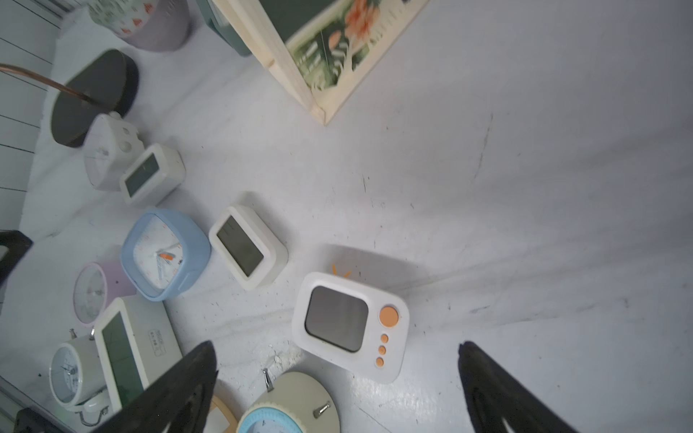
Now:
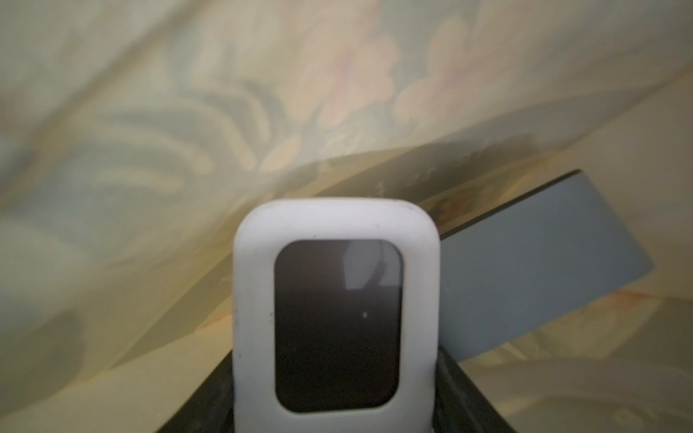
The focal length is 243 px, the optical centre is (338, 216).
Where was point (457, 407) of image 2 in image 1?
on the gripper
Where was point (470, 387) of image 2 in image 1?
on the gripper
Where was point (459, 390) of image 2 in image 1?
on the gripper
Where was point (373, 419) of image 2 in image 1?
out of view
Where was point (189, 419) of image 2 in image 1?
on the gripper
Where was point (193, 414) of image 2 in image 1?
on the gripper
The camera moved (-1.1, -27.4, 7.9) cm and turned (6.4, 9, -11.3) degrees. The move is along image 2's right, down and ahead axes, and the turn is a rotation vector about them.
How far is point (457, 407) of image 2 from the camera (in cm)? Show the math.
In image 1: it moves with the camera, so can't triangulate
Estimated depth: about 6.9 cm
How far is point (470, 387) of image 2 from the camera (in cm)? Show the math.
In image 1: it moves with the camera, so can't triangulate
Estimated depth: about 7.0 cm
